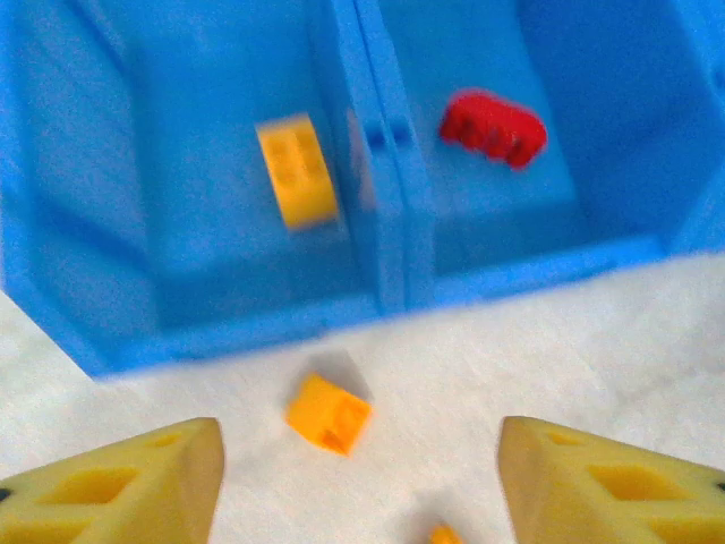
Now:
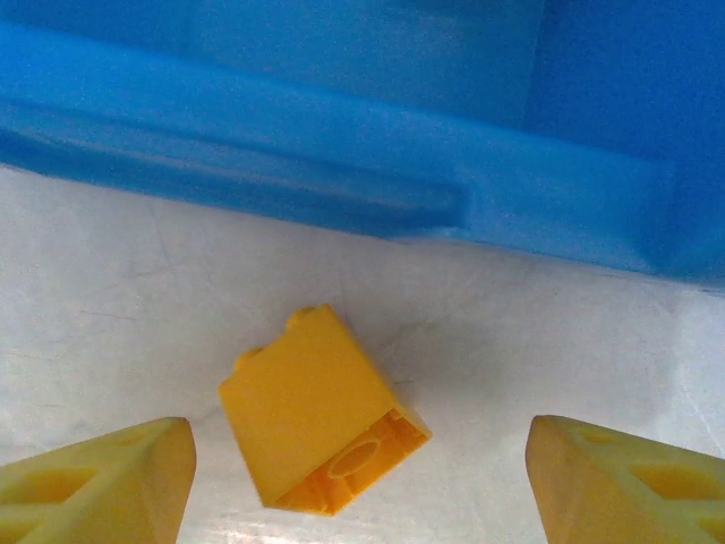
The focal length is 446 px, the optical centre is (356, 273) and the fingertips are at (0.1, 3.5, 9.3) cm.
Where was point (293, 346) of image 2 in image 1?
[308, 388]
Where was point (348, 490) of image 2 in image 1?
[347, 441]
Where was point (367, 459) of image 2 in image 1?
[347, 423]
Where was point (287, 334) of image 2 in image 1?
[305, 386]
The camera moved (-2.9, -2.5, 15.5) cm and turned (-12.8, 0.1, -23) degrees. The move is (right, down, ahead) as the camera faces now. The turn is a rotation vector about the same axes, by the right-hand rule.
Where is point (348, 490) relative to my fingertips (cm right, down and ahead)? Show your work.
Match in image 1: (347, 441)
Lens distortion: small
Without the rotation = (347, 441) rotated by (12.8, -0.1, 23) degrees = (304, 321)
Disparity in y = 321 - 490 = -169 px
Pixels from centre = 321 - 273 = 48 px
Depth = (focal length · move down - pixels from centre · move ahead) / disparity = (446 · (-2.5) - 48 · 15.5) / (-169) = (-1115 - 744) / (-169) = -1859 / (-169) = 11.0 cm
Right of the camera = (x - centre x) · depth / focal length = (348 - 356) · 11.0 / 446 = -0.2 cm
Down from the camera = (y - centre y) · depth / focal length = (490 - 273) · 11.0 / 446 = 5.4 cm
From the fingertips = (right, down, depth) - fingertips = (-0.2, 5.4, 11.0) - (0.1, 3.5, 9.3) = (-0.3, 1.9, 1.7) cm
Would the fingertips close on that exact spot? no
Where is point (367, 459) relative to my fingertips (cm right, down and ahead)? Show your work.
Match in image 1: (347, 423)
Lens distortion: small
Without the rotation = (347, 423) rotated by (12.8, -0.1, 23) degrees = (311, 306)
Disparity in y = 306 - 459 = -153 px
Pixels from centre = 306 - 273 = 33 px
Depth = (focal length · move down - pixels from centre · move ahead) / disparity = (446 · (-2.5) - 33 · 15.5) / (-153) = (-1115 - 511.5) / (-153) = -1626.5 / (-153) = 10.6 cm
Right of the camera = (x - centre x) · depth / focal length = (367 - 356) · 10.6 / 446 = 0.3 cm
Down from the camera = (y - centre y) · depth / focal length = (459 - 273) · 10.6 / 446 = 4.4 cm
From the fingertips = (right, down, depth) - fingertips = (0.3, 4.4, 10.6) - (0.1, 3.5, 9.3) = (0.2, 0.9, 1.3) cm
Would the fingertips close on that exact spot? maybe
